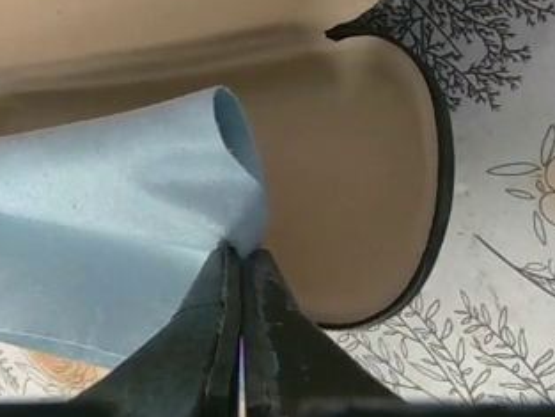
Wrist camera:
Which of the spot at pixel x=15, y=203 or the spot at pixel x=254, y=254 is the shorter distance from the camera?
spot at pixel x=254, y=254

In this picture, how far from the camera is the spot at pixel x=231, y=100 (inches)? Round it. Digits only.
5

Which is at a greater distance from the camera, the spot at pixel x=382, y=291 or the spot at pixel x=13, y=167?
spot at pixel x=13, y=167

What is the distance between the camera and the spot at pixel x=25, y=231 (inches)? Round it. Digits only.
7

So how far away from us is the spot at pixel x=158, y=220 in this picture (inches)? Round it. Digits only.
6

